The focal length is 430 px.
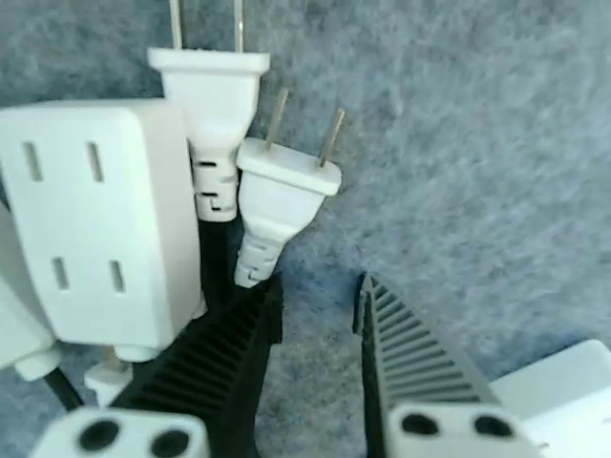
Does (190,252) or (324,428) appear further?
(324,428)

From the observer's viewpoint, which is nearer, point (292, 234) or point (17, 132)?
point (17, 132)

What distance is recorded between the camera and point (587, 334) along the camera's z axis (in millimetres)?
132

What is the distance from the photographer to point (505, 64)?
0.11 metres

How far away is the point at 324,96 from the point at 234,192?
0.03 meters

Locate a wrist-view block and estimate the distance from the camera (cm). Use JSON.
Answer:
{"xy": [96, 219], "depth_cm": 8.6}

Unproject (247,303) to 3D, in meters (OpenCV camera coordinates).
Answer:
(-0.015, 0.019, 0.115)

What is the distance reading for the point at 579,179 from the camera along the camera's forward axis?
0.12 metres

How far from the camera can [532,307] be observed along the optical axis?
5.12 inches

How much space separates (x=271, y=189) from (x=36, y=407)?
0.12m

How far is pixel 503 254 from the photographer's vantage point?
125mm

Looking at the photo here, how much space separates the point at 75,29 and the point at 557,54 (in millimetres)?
117

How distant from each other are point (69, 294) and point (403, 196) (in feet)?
0.28

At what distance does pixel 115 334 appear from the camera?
96 millimetres

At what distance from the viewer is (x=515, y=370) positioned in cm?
14.0

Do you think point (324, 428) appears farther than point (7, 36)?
Yes

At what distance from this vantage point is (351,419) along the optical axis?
0.15m

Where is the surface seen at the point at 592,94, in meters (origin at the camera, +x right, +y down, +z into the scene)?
(0.072, -0.034, 0.108)
